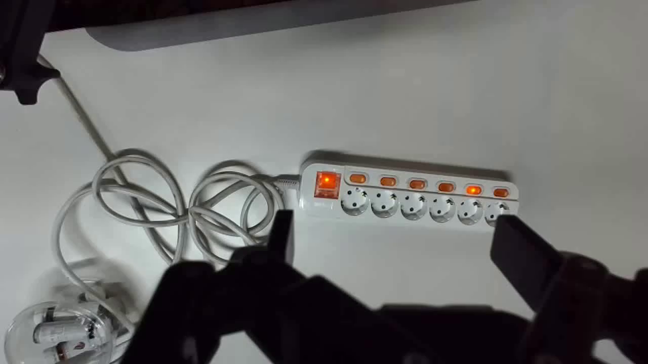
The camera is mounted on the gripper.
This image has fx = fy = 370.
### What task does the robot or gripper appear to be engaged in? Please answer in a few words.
Possibly operating a power strip

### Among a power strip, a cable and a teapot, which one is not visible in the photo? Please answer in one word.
Teapot

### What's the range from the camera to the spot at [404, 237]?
The spot at [404, 237] sits about 564 mm away.

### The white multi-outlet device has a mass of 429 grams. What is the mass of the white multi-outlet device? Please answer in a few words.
429 grams

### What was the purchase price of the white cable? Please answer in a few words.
The photo cannot tell.

